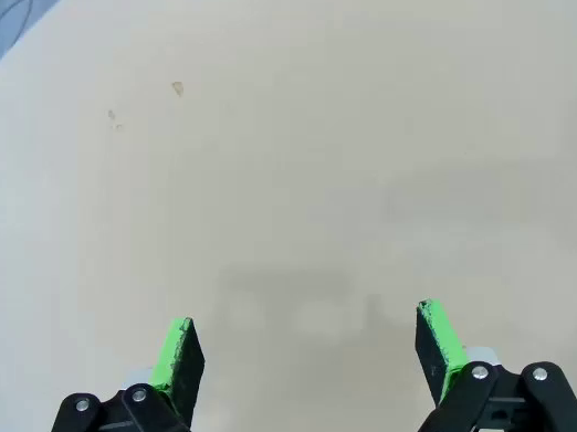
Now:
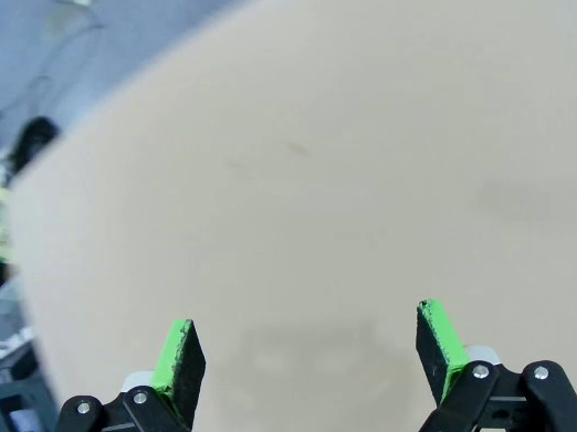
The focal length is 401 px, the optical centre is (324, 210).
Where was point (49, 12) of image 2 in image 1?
out of view
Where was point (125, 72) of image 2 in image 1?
hidden
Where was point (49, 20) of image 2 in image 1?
out of view
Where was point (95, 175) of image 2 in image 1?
out of view
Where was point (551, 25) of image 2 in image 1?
out of view
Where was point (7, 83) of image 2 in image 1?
out of view
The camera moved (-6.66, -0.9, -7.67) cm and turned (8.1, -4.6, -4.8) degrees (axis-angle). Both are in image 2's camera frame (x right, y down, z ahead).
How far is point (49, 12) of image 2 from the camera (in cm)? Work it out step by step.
Same point in image 1: out of view, so can't triangulate
Depth: about 204.0 cm
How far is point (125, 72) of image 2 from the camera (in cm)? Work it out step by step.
Same point in image 1: hidden, so can't triangulate
Depth: about 167.8 cm
